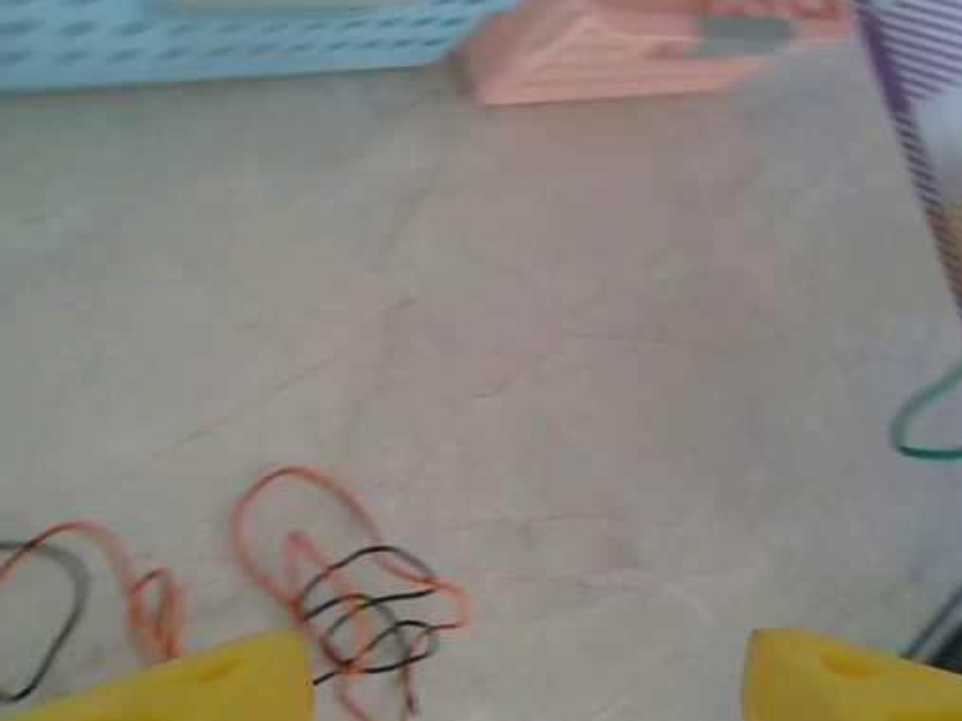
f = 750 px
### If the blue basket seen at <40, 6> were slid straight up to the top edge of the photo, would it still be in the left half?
Yes

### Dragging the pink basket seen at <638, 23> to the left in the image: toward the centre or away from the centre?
Toward the centre

